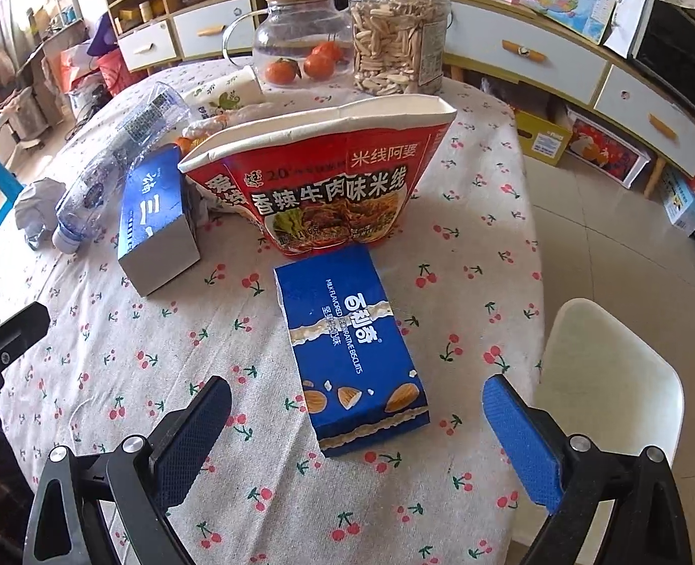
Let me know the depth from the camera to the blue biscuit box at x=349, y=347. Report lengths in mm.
About 147 millimetres.
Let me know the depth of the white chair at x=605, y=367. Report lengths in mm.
About 249 millimetres.
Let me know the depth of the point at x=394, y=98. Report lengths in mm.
About 141 millimetres.
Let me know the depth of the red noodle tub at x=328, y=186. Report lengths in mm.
About 146 millimetres.
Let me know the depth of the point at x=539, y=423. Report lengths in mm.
About 70 millimetres.
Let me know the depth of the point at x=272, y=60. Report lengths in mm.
About 305 millimetres.
